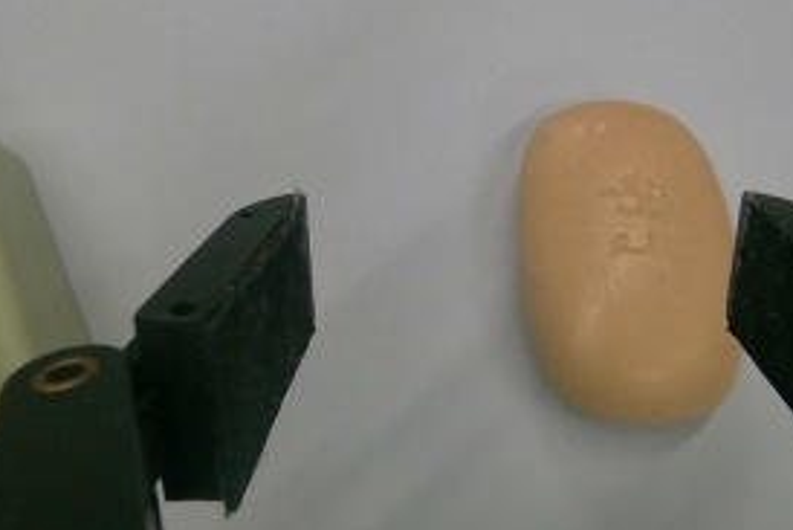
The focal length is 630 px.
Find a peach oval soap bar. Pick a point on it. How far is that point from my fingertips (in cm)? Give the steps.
Where the fingertips would meet: at (508, 239), depth ≈ 11.4 cm
Peach oval soap bar: at (626, 224), depth ≈ 16.2 cm
Forward = object depth - fingertip depth = 16.2 - 11.4 = 4.8 cm
Right of the fingertips ≈ 3.5 cm
Down from the fingertips ≈ 0.0 cm
Total distance = √(forward² + right² + down²) = √(4.8² + 3.5² + 0.0²) = 5.9 cm
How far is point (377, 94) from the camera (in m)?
0.208
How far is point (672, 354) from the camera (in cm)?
15.1
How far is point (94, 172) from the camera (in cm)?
19.3
